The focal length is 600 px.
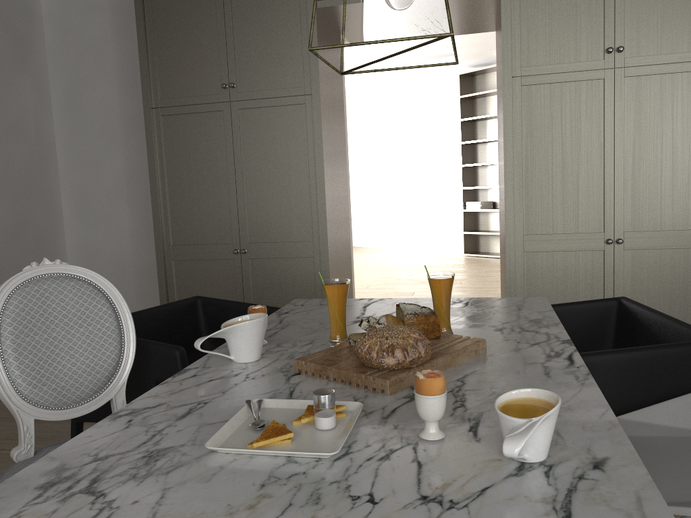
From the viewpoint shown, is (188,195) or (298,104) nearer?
(298,104)

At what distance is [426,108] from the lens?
8701 millimetres

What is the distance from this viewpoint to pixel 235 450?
2.88 ft

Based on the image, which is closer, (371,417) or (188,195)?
(371,417)

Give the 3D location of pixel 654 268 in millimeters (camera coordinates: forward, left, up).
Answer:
(2970, -1532, -49)

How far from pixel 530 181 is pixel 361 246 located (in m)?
7.12

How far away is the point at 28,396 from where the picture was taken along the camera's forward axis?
1.42 metres

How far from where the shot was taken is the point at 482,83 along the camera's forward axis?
788cm

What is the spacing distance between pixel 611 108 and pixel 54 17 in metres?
3.59

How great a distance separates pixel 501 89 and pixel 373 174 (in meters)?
6.65

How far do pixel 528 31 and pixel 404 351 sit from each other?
2364 mm

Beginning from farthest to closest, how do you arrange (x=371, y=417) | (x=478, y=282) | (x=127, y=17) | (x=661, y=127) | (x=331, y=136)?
(x=478, y=282) > (x=127, y=17) > (x=331, y=136) > (x=661, y=127) > (x=371, y=417)

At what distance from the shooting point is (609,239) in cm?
299

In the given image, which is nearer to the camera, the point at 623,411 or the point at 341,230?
the point at 623,411

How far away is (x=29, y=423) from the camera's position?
1.42 meters

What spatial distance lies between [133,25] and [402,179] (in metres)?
5.76

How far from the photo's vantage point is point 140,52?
3390 millimetres

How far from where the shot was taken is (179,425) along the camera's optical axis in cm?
102

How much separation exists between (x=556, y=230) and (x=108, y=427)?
254 cm

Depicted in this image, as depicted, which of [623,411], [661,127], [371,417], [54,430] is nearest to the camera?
[371,417]

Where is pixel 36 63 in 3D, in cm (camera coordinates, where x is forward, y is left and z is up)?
(402, 208, 131)

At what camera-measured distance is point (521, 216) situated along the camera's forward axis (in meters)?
3.07

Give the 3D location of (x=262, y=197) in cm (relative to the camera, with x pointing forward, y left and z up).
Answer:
(337, 47, 34)
